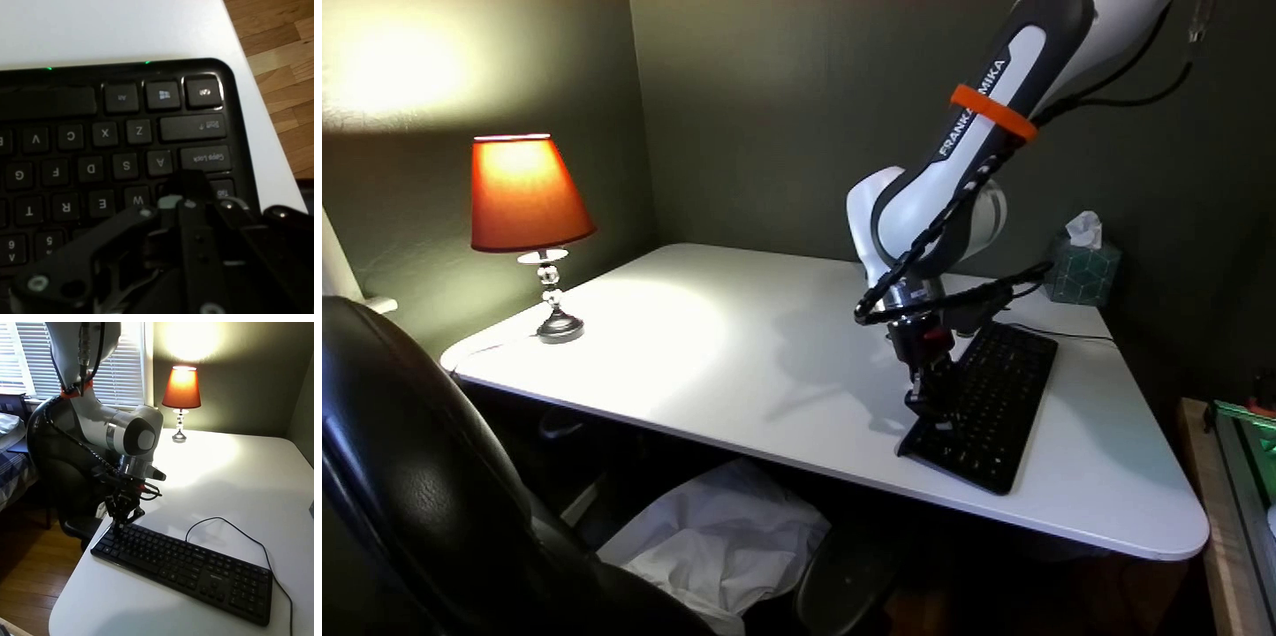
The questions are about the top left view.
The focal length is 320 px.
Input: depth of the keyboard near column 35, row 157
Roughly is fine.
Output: It's about 17 cm away.
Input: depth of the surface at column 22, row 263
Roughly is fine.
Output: It's about 16 cm away.
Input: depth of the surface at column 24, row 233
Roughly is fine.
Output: It's about 16 cm away.
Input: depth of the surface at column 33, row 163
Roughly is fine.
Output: It's about 17 cm away.
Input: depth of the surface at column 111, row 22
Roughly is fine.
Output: It's about 20 cm away.
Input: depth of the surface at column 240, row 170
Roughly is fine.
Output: It's about 18 cm away.
